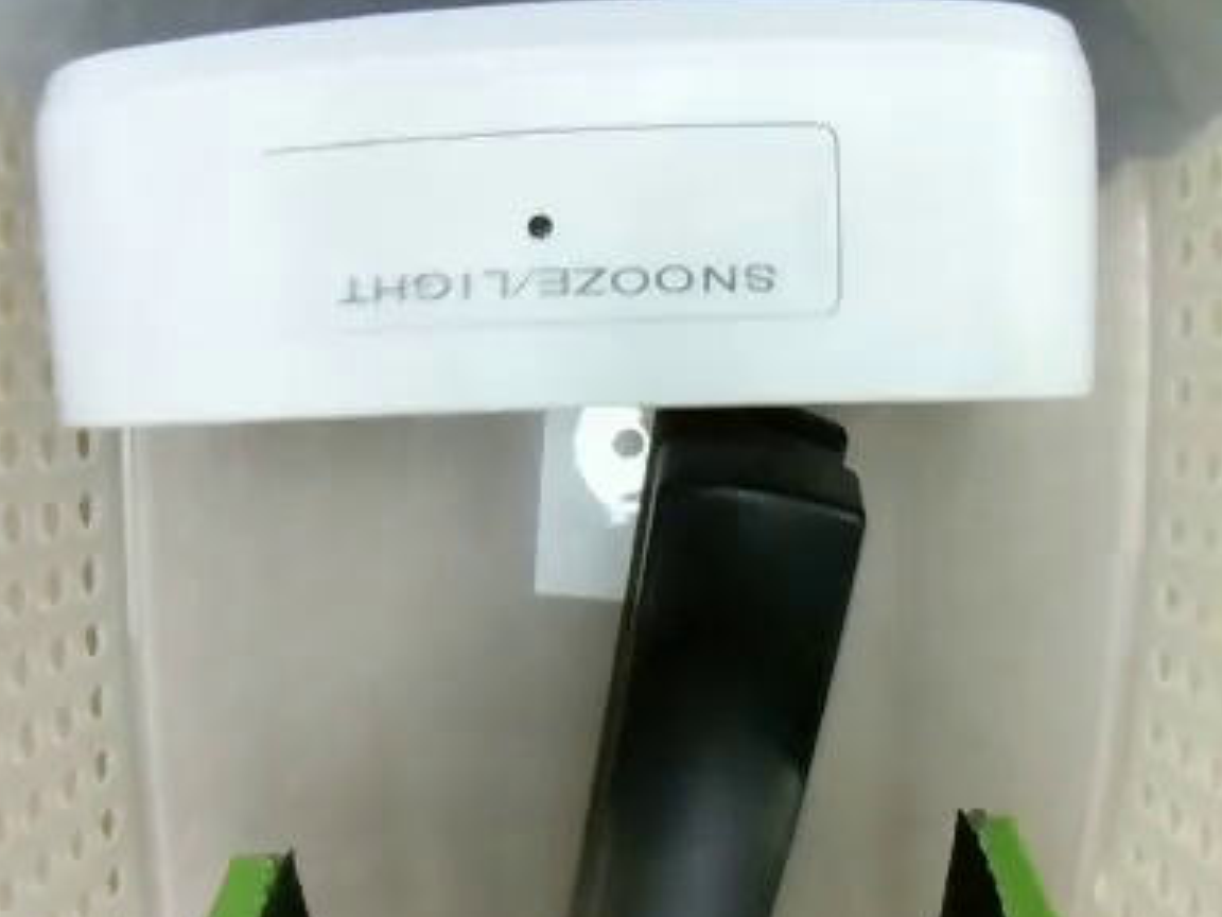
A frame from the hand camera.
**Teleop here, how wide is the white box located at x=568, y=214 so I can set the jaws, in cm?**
4.6 cm

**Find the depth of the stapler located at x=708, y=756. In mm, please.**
163 mm

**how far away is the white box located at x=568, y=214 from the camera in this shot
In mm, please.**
124 mm

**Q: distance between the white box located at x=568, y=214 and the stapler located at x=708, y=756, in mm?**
81 mm

